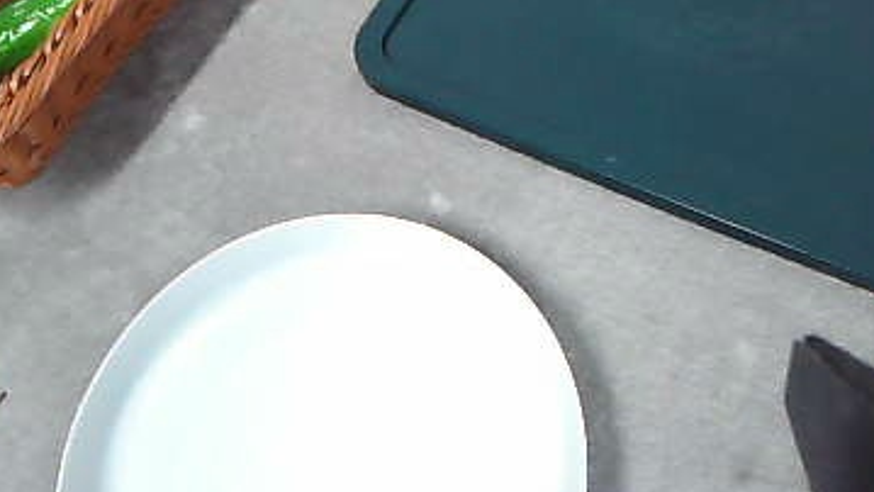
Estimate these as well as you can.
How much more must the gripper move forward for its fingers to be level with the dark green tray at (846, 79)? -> 28.6 centimeters
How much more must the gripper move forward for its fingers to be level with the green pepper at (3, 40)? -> 36.4 centimeters
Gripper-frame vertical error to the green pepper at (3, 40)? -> down 7.6 centimeters
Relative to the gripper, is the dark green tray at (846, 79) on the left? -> no
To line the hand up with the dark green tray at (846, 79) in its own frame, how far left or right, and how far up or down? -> right 17.4 centimeters, down 6.7 centimeters
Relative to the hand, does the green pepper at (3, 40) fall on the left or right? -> left
